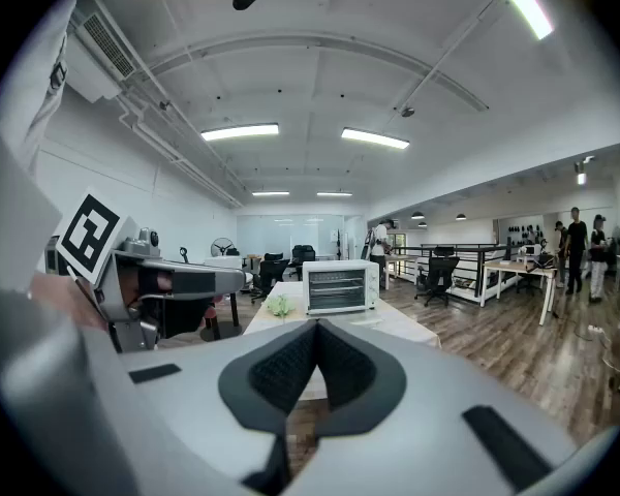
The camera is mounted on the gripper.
### If you measured from the camera, how much farther would pixel (321, 251) be than pixel (450, 222) in meters?
2.15 m

### How far away does pixel (202, 235) sit from the point where this was shot in meters?
3.93 m

### Pixel (444, 207) is it farther from camera than pixel (461, 273)?
yes

### How far is pixel (198, 176) from me, looking through this camera in meters?
3.15 m

### Guess how far pixel (265, 291) is from the lens. In meters, please.
2.86 m

### Please determine how far apart pixel (461, 273) and pixel (321, 251) are. In meters, please.
4.42 m

